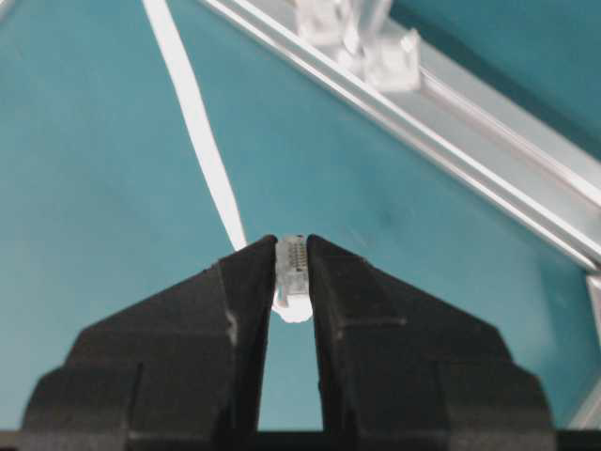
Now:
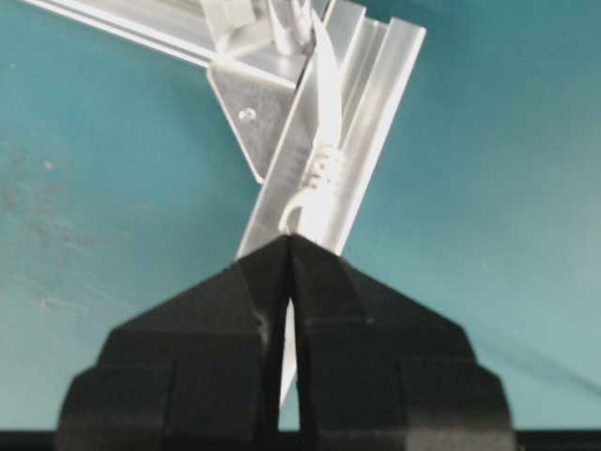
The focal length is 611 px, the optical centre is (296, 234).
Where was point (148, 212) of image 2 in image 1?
hidden
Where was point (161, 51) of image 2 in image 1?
[531, 223]
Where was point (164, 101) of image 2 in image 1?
[520, 261]
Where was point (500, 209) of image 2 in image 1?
out of view
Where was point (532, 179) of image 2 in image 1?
out of view
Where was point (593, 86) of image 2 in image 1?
out of view
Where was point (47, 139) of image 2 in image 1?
[413, 266]
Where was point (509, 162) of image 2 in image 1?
out of view
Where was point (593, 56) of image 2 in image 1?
out of view
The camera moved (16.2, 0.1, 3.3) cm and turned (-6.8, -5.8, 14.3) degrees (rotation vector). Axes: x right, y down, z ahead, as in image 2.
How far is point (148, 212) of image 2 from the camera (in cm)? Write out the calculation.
Same point in image 1: hidden, so can't triangulate
Depth ~ 21.7 cm
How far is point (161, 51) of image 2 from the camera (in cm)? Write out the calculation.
Same point in image 1: (531, 223)
Lens distortion: small
With the camera's turn undone = (531, 223) rotated by (6.8, 5.8, -14.3) degrees = (589, 79)
Disparity in x = 589 - 161 = 428 px
Pixels from centre = 589 - 296 = 293 px
Depth = (focal length * move right - pixels from centre * move ahead) / disparity = (611 * 16.2 - 293 * 3.3) / 428 = (9898.2 - 966.9) / 428 = 8931.3 / 428 = 20.9 cm
